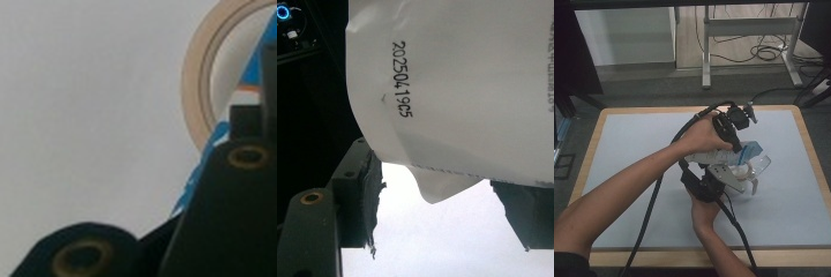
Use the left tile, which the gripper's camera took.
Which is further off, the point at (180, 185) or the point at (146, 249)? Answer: The point at (180, 185)
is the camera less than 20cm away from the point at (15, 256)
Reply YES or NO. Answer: NO
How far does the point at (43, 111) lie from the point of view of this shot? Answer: About 28.7cm
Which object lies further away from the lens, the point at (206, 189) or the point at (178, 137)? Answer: The point at (178, 137)
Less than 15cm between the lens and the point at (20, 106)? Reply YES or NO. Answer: NO
